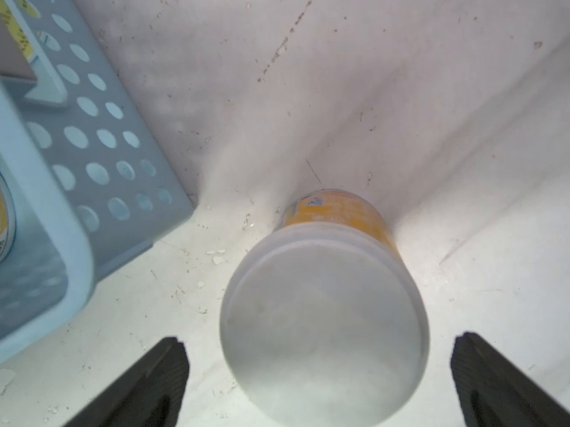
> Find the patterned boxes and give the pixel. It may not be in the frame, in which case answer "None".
None
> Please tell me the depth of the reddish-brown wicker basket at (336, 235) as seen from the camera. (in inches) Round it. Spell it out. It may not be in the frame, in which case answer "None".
None
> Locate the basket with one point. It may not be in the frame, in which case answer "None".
(51, 208)
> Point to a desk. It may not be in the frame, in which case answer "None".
(356, 62)
